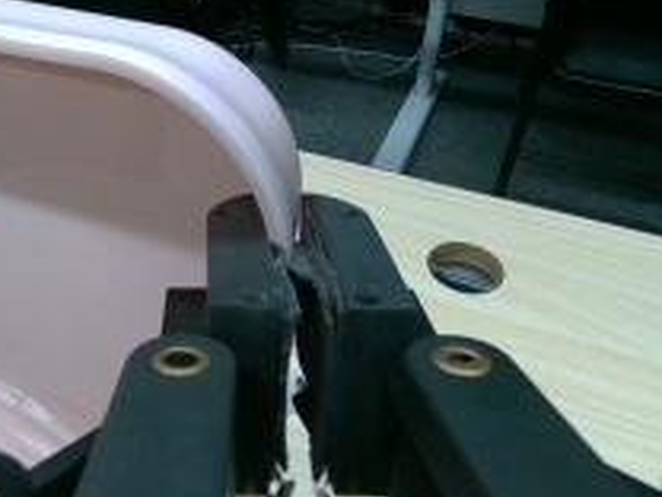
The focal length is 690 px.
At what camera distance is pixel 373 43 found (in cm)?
210.1

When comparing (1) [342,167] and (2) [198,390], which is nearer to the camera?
(2) [198,390]

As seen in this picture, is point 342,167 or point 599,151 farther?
point 599,151

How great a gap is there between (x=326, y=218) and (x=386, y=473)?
0.04m

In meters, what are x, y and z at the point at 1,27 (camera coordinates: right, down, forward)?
(-0.044, -0.030, 0.085)

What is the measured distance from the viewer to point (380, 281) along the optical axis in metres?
0.08

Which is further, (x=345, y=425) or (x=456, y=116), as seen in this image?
(x=456, y=116)

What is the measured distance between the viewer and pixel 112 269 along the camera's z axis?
5.78 inches

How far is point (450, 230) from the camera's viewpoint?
0.51 m

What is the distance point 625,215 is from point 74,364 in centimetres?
158.7

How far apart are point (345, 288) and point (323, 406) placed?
13mm

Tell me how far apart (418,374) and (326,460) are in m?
0.02

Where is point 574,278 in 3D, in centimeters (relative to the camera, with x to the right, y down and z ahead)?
(15.7, 1.9, 48.6)

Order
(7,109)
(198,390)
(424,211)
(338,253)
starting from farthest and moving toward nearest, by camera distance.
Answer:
(424,211) > (7,109) > (338,253) > (198,390)

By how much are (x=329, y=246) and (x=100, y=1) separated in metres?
1.69

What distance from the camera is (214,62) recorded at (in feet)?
0.30

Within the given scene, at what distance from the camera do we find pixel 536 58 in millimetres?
1224

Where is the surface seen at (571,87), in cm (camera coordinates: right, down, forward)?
(38.9, -26.7, 119.7)

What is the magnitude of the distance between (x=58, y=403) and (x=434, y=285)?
320mm

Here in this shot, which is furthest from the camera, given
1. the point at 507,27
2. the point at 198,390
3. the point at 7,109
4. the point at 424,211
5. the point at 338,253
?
the point at 507,27

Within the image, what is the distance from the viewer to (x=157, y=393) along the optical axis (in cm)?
6.2

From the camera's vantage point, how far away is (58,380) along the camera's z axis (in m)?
0.18

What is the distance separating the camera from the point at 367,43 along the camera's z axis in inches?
82.66
